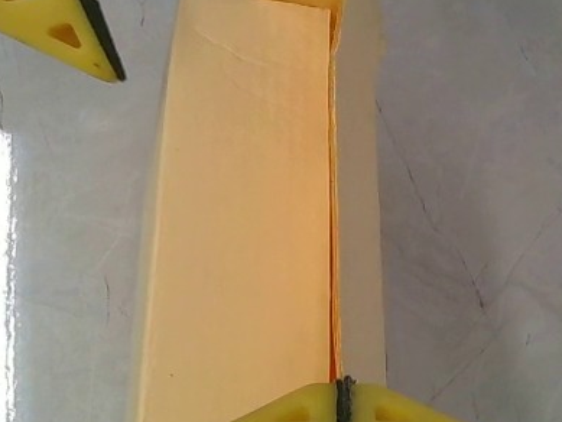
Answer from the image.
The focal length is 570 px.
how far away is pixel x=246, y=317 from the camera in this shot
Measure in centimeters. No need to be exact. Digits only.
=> 12
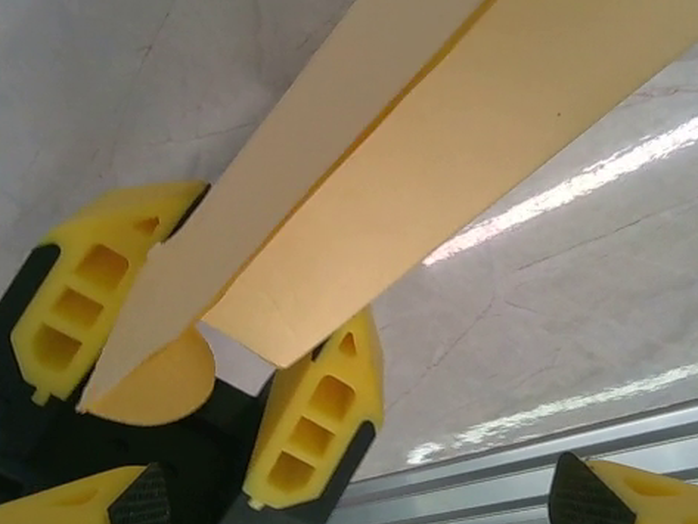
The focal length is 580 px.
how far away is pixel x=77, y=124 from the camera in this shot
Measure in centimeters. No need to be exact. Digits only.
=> 27
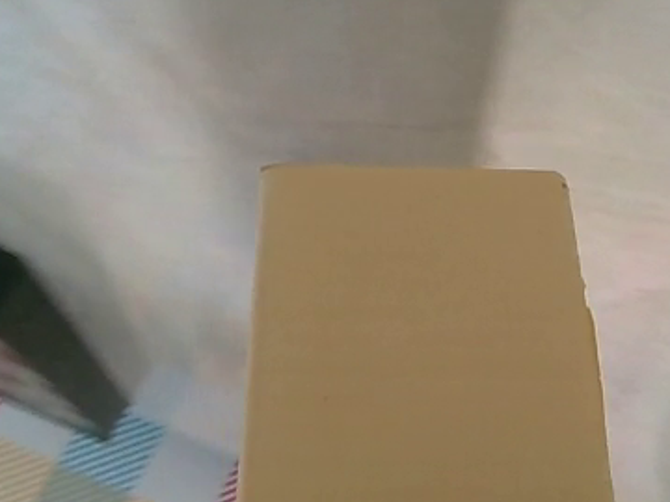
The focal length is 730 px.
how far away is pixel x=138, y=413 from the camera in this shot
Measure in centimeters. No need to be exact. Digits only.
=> 77
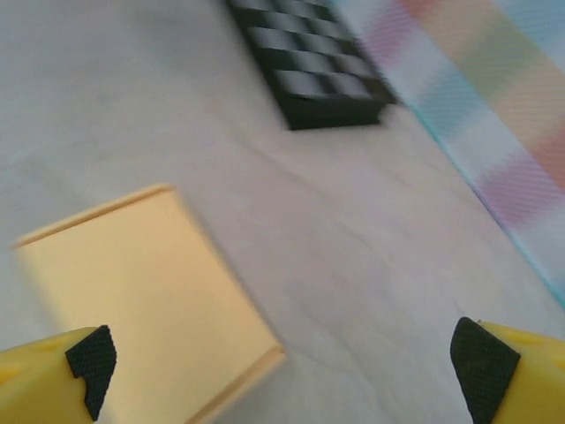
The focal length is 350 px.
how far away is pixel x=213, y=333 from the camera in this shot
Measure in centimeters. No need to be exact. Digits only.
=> 23
